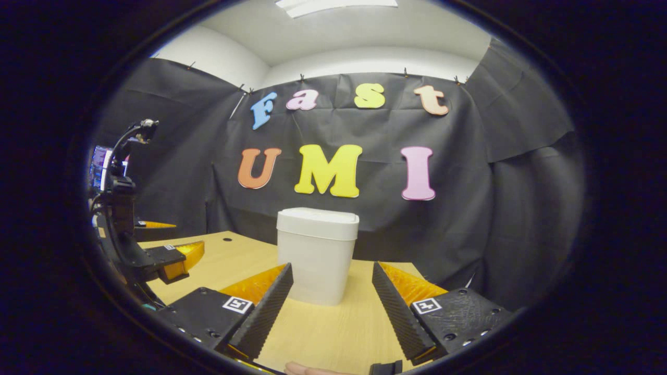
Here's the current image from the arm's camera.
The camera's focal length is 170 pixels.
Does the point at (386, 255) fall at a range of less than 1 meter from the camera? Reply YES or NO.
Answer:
YES
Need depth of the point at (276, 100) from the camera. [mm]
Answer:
around 1004 millimeters
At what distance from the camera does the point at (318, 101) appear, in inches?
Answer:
around 36.6 inches
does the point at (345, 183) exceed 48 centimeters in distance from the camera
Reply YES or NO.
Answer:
YES
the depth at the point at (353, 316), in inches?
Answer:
around 12.6 inches
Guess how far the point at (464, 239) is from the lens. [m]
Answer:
around 0.622 meters
